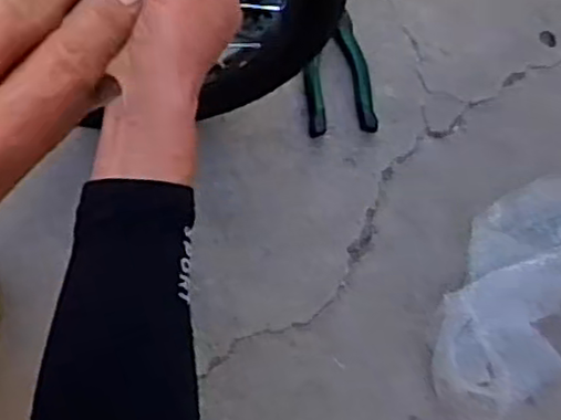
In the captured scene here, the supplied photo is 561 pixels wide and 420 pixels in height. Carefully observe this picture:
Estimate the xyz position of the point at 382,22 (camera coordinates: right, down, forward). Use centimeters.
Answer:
(10.6, -19.5, 78.8)

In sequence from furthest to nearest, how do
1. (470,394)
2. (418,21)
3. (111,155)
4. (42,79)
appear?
(418,21) → (470,394) → (111,155) → (42,79)

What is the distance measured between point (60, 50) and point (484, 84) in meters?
0.65

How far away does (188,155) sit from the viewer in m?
0.44

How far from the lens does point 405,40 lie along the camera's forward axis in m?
0.80

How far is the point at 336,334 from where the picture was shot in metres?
0.77

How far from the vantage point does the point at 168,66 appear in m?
0.43

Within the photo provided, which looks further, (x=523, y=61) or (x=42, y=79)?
(x=523, y=61)

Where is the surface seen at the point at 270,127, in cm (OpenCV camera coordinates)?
(-1.0, -8.5, 77.9)

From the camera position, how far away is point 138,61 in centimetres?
43.8

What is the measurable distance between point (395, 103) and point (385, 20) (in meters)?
0.09

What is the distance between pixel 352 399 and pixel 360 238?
0.537ft

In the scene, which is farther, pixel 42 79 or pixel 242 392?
pixel 242 392

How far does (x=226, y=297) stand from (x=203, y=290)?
25 millimetres

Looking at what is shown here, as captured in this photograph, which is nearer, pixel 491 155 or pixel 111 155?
pixel 111 155

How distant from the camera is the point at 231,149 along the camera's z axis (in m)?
0.78

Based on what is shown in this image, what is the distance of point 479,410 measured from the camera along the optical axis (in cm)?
73.7

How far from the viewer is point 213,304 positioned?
2.482 ft

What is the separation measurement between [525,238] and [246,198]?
299mm

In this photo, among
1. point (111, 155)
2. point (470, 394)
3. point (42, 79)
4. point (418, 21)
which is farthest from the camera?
point (418, 21)

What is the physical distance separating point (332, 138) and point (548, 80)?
25.1 cm

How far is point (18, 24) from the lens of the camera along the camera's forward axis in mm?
225

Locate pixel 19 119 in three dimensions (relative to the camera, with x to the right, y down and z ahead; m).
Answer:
(-0.075, -0.026, 0.218)
